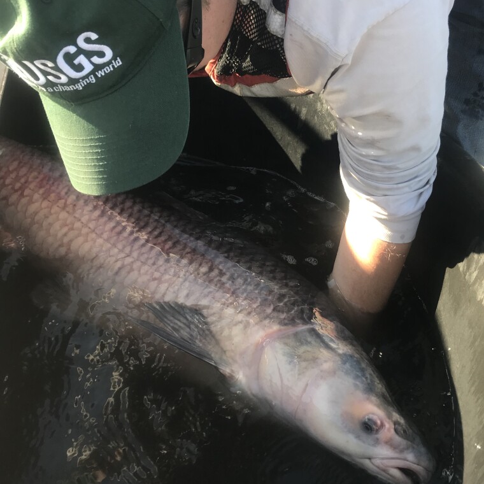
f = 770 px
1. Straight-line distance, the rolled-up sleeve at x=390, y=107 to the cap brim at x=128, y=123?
It's about 0.283 m.
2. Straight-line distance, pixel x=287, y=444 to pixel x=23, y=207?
It's about 0.552 m.
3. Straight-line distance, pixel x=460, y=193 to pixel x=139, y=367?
It's about 0.524 m.
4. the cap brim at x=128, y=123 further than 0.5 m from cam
Yes.
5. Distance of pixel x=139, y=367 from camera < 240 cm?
Yes.
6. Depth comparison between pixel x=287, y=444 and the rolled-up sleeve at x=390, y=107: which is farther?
Pixel x=287, y=444 is the farther one.
